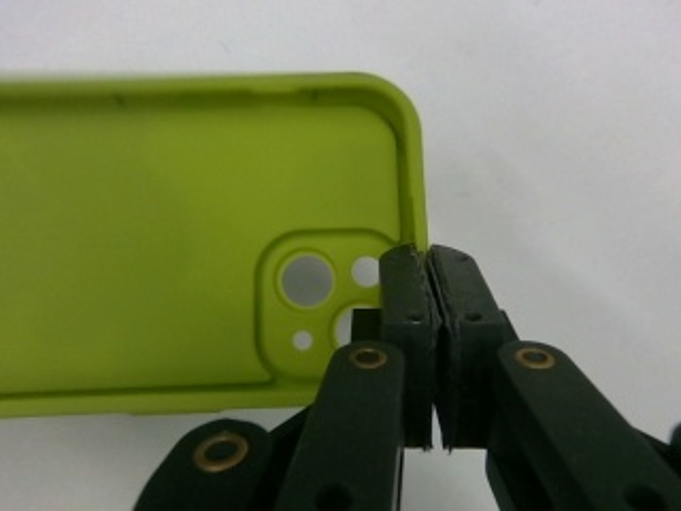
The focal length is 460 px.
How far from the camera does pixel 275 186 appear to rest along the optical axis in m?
0.099

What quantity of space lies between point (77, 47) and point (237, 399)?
171mm

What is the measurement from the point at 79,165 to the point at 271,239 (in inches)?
1.72

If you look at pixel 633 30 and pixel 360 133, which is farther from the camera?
pixel 633 30

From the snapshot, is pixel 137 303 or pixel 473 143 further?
pixel 473 143

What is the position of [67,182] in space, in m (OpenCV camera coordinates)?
(-0.057, -0.015, 0.102)

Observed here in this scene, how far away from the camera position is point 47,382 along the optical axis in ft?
0.324

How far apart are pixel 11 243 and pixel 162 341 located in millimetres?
38

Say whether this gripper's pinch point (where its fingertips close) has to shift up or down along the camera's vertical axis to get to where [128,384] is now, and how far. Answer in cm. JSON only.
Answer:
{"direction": "down", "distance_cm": 2.0}

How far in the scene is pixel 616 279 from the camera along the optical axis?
168mm

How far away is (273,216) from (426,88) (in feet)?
0.393

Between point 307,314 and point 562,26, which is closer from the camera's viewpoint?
point 307,314

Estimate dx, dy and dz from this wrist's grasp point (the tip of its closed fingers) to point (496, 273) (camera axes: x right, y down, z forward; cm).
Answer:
(4.0, 0.0, 5.8)

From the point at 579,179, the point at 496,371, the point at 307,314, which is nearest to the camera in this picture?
the point at 496,371

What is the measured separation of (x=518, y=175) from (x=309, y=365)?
12.6 centimetres

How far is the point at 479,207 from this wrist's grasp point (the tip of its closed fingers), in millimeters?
78

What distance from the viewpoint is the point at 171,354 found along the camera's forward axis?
0.097m

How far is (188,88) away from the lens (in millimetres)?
96

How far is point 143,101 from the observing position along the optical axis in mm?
99

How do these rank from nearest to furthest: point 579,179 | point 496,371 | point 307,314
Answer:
point 496,371
point 307,314
point 579,179

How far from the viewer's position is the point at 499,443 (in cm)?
6.8

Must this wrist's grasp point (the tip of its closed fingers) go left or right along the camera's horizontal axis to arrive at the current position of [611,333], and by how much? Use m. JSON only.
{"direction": "right", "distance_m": 0.082}

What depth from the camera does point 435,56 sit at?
19.3cm

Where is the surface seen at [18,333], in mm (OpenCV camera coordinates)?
(-66, 16, 100)

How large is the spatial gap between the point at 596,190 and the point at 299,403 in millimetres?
152

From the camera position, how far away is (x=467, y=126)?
0.605 ft

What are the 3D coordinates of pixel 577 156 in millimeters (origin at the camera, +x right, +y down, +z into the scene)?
(97, -41, 181)
